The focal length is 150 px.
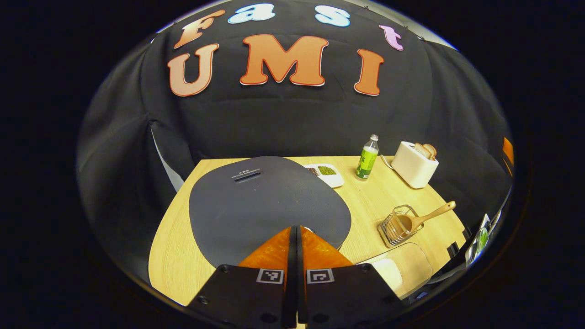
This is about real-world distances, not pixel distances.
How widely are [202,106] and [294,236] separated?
2.395ft

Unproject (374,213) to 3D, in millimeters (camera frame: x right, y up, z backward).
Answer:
(288, -181, -421)

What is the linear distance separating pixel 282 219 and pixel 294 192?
0.167 feet

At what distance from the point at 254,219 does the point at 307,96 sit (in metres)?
0.578

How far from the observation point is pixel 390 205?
0.444 meters

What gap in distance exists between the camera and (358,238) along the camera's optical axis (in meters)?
0.339

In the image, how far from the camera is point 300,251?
0.319ft

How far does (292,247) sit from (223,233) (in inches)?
3.40

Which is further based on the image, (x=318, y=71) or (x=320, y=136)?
(x=320, y=136)

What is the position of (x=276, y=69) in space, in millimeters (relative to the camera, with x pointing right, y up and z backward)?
(-55, 448, -462)

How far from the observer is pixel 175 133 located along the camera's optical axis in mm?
677

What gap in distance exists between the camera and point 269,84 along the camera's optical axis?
0.507 metres

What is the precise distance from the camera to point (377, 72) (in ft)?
1.483

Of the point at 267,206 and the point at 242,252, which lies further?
the point at 267,206

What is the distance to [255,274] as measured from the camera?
6.0 centimetres

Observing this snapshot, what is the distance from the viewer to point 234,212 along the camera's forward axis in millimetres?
166

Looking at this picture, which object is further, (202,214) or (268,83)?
(268,83)

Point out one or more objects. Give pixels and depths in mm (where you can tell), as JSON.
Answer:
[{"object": "bottle", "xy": [367, 157], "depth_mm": 505}, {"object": "divided dish", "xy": [325, 173], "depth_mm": 593}, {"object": "rice cooker", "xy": [267, 207], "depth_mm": 176}, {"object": "wooden spoon", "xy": [417, 221]}, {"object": "counter", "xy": [374, 201], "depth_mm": 477}, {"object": "chopstick holder", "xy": [390, 233], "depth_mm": 288}]
